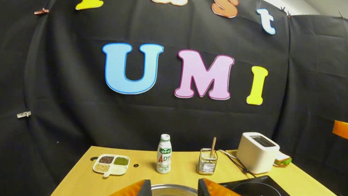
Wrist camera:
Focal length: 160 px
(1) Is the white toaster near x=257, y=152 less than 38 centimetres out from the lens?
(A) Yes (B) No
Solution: B
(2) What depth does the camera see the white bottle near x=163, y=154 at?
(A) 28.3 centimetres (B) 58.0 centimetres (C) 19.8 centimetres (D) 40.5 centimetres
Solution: B
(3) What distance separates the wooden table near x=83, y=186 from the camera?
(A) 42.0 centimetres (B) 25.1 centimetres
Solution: A
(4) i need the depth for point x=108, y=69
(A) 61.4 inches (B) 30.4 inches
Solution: B
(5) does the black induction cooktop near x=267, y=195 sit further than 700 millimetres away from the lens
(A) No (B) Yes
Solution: A
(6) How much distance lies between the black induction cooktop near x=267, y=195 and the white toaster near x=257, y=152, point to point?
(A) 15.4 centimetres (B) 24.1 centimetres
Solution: B
